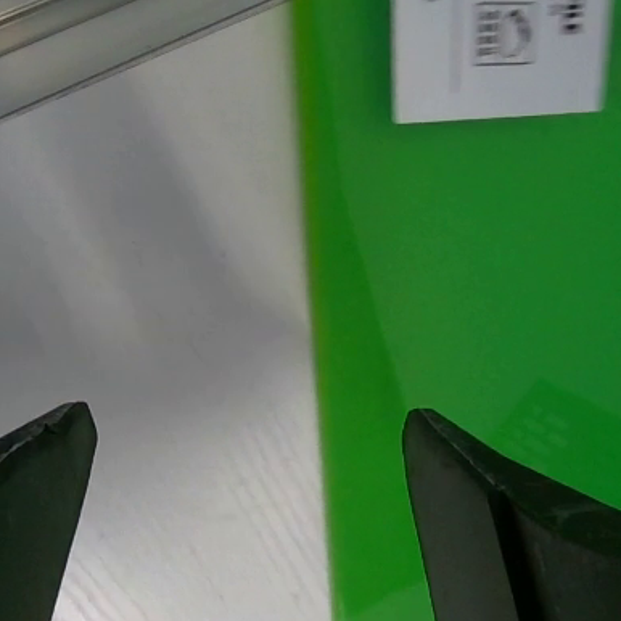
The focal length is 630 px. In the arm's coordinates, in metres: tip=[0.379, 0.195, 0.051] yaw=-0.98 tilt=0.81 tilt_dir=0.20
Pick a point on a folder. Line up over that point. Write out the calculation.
Folder: at (538, 280)
Going straight down, the gripper lands at: (208, 394)
Error right in the picture: about 0.109 m
Error up in the picture: about 0.031 m
Picture right, in the arm's axes = (cos(yaw), sin(yaw)) = (cos(-0.98), sin(-0.98)) = (0.557, -0.830)
Picture up, in the arm's axes = (-sin(yaw), cos(yaw)) = (0.830, 0.557)
Move = error right * picture right + error up * picture up = 0.109 * (0.557, -0.830) + 0.031 * (0.830, 0.557) = (0.086, -0.073) m
Target = tip + move = (0.379, 0.195) + (0.086, -0.073) = (0.465, 0.122) m
Length of the move = sqrt(0.086^2 + (-0.073)^2) = 0.113 m
Lined up to begin with (within 0.02 m)? 0.113 >= 0.02, so no
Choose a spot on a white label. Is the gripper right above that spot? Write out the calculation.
White label: at (497, 41)
Going straight down, the gripper lands at: (208, 394)
Error right in the picture: about 0.079 m
Error up in the picture: about 0.099 m
Picture right, in the arm's axes = (cos(yaw), sin(yaw)) = (cos(-0.98), sin(-0.98)) = (0.557, -0.830)
Picture up, in the arm's axes = (-sin(yaw), cos(yaw)) = (0.830, 0.557)
Move = error right * picture right + error up * picture up = 0.079 * (0.557, -0.830) + 0.099 * (0.830, 0.557) = (0.126, -0.010) m
Target = tip + move = (0.379, 0.195) + (0.126, -0.010) = (0.505, 0.185) m
Length of the move = sqrt(0.126^2 + (-0.010)^2) = 0.126 m
Lined up (within 0.02 m)? 0.126 >= 0.02, so no
